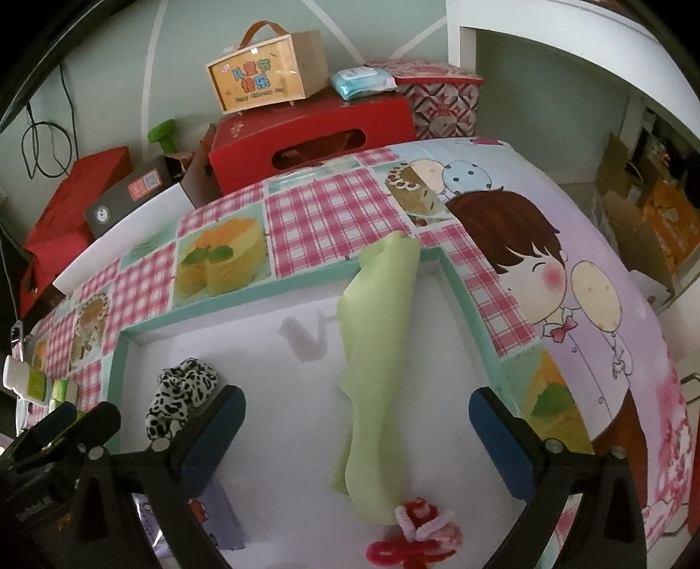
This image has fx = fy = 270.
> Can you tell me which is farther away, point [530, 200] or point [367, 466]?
Point [530, 200]
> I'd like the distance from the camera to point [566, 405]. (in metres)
Around 0.132m
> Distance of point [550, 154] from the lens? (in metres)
Around 0.737m
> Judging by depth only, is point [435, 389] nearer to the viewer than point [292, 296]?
Yes
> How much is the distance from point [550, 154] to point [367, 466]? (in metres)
Around 1.219m
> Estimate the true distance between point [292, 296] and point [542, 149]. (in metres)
Around 1.114m
